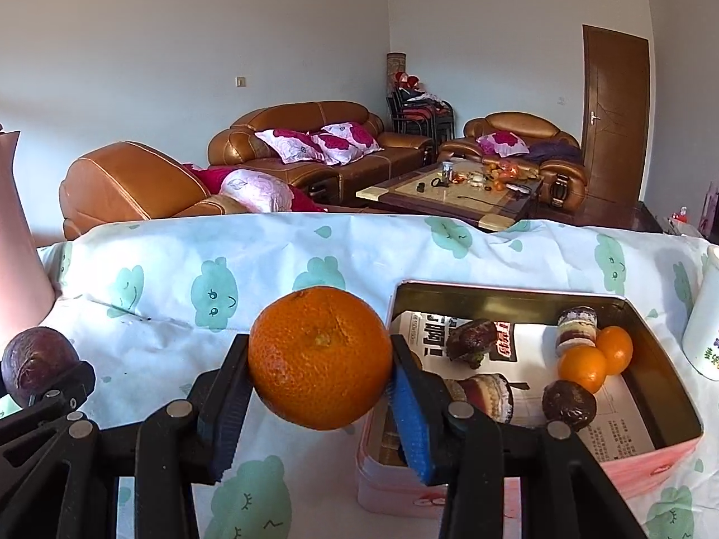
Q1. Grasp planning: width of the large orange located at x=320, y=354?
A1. 0.043 meters

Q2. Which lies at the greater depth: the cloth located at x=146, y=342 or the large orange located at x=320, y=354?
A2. the cloth

